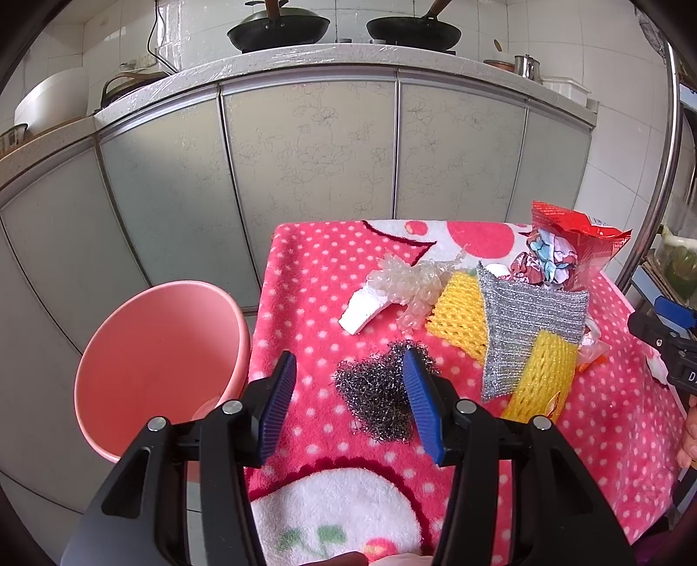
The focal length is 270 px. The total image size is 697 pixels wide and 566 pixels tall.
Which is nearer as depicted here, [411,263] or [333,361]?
[333,361]

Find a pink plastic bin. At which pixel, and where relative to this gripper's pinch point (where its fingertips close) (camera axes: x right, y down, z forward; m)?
[160,361], offset (-0.273, 0.072, 0.178)

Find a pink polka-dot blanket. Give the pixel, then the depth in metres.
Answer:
[314,304], 0.253 metres

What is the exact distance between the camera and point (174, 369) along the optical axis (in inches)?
12.95

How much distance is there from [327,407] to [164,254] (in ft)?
2.407

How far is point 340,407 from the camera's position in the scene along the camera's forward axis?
0.180 metres

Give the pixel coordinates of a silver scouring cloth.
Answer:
(527, 327)

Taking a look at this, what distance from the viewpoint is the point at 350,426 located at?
16.8 centimetres

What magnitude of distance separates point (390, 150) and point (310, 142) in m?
0.192

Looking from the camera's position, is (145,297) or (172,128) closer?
(145,297)

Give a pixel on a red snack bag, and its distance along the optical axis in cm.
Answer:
[574,243], 16.4 cm

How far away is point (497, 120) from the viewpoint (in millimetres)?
537

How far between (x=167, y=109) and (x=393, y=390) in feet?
2.288

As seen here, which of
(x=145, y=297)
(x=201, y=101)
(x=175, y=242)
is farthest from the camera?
(x=175, y=242)

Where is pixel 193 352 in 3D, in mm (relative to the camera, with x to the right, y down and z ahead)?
(-229, 94, 338)

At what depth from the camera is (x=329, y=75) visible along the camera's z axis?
1.458 ft

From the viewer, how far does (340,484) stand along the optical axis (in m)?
0.135

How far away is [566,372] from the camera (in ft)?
0.413

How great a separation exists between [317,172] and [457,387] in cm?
56.2

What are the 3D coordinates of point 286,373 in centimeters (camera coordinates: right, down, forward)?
(-2.5, 3.5, 10.3)

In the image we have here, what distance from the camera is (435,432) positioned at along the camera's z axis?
0.070 meters
